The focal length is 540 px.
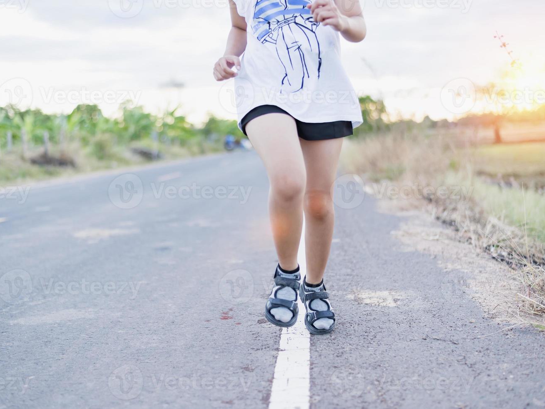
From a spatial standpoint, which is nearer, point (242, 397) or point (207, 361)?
point (242, 397)

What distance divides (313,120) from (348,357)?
1.03m

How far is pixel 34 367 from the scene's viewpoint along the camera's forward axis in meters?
2.36

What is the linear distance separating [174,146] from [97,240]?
36.7m

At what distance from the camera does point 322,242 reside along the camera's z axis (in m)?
2.57

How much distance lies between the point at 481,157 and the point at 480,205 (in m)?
2.70

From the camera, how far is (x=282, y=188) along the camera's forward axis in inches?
89.0

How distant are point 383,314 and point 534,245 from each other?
5.51ft

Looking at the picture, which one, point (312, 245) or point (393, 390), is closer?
point (393, 390)

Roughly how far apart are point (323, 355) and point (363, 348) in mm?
190

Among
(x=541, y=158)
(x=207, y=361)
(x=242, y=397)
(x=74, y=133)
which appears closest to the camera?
(x=242, y=397)

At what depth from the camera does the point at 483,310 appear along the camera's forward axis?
2.80m

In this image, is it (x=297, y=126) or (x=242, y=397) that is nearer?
(x=242, y=397)

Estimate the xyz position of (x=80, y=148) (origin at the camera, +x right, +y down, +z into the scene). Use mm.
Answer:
(-7528, -2185, 21022)

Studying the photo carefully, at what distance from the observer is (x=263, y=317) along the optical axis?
2.90m

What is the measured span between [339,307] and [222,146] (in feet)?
178

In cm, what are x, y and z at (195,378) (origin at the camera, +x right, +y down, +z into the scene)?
(-31, 70, 215)

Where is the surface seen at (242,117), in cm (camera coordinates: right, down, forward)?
(-14, -40, 247)

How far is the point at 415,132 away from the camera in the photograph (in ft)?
29.4

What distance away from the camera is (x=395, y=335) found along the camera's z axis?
2528mm

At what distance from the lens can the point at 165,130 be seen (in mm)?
35436

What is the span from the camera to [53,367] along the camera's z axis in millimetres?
2340

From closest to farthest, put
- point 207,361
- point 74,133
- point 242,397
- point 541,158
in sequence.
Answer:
point 242,397 < point 207,361 < point 541,158 < point 74,133
